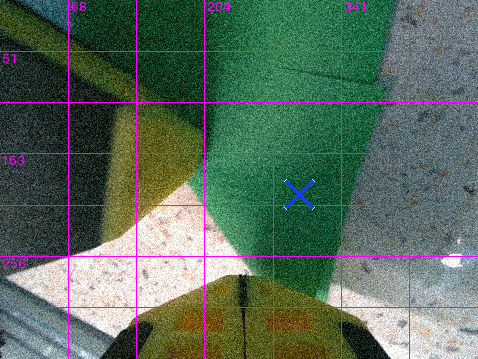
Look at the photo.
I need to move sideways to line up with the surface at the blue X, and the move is 17 mm to the right.
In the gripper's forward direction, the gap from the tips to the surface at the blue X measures 11 mm.
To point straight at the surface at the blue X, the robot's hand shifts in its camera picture up.
